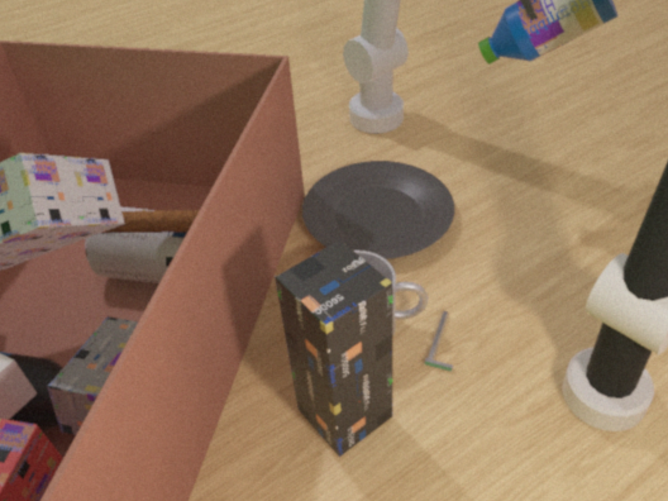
Q1. Depth reading at the hex key at x=435, y=346? Use inches. Roughly is fine. Leave out the unit.
A1. 29

Q2. Tell me the distance between the camera and the box at x=339, y=343. Use inches. Roughly is fine. Leave out the unit.
A2. 21

Q3. Given the bottle at x=556, y=17 and pixel x=390, y=320, return the one farther from the camera.
A3. bottle at x=556, y=17

Q4. Is pixel x=337, y=84 nearer the camera than pixel x=161, y=70 is? True or false?
A4. False.

Q5. What is the range offset of pixel x=488, y=23 behind pixel x=411, y=184? Use inches. Roughly is fine. Leave out the unit.
A5. 15

Q6. For this image, is pixel x=519, y=24 less than 60 in away from the camera? True or false?
A6. True.

Q7. distance camera pixel x=597, y=385
Use inches. Roughly is fine. Leave out the unit.
A7. 25

